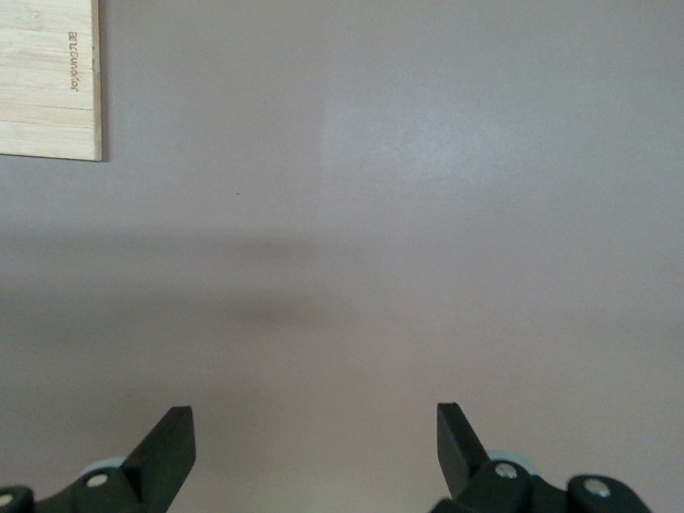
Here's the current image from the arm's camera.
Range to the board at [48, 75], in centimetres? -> 51.7
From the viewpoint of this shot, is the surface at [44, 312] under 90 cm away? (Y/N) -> Y
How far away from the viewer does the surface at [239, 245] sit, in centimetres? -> 56.8
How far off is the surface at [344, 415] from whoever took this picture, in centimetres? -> 61.1
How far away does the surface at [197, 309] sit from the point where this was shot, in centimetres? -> 58.6
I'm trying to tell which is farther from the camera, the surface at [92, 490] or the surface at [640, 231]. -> surface at [640, 231]
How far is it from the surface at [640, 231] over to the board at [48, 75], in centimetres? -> 79.9
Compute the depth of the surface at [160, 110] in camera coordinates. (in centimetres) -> 53.8
